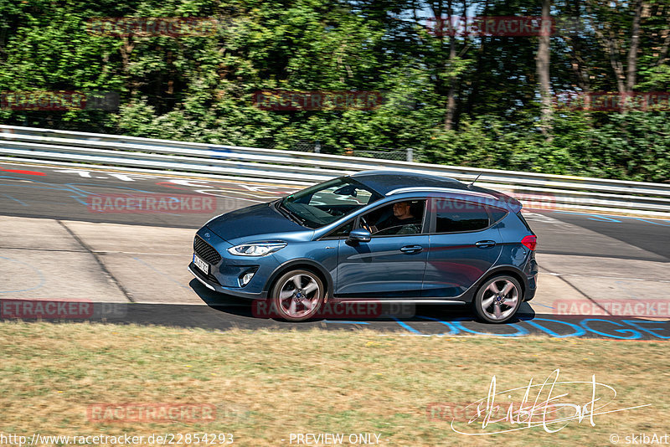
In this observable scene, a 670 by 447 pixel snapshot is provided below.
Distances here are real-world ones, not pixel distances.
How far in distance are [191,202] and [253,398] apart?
19206mm

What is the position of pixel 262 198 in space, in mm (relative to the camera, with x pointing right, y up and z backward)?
(-1734, 591, -32781)

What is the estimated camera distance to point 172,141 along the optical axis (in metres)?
38.3

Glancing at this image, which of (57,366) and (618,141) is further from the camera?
(618,141)

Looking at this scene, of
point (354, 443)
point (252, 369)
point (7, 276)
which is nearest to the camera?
point (354, 443)

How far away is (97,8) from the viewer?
4512 centimetres

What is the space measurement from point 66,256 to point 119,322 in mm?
4858

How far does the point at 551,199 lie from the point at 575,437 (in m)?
29.2

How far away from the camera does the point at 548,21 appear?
167 ft

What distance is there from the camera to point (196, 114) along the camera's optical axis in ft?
146

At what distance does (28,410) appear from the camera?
987 centimetres

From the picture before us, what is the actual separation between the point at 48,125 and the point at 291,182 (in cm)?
964

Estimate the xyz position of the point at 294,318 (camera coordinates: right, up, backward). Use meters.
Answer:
(-0.47, -1.10, -15.87)

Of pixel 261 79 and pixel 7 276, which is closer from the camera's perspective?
pixel 7 276

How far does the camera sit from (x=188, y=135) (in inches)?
1713

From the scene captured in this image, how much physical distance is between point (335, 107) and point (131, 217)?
67.0 feet

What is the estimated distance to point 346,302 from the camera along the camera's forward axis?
16.2m

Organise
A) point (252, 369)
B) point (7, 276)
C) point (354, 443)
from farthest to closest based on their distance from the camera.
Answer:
point (7, 276) > point (252, 369) > point (354, 443)

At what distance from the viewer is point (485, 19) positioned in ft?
175

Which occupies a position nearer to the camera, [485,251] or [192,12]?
[485,251]

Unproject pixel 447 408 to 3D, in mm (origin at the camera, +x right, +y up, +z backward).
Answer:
(967, -1592, -11758)

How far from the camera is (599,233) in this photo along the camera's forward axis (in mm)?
32500

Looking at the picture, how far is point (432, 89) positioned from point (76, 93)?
12.5 metres
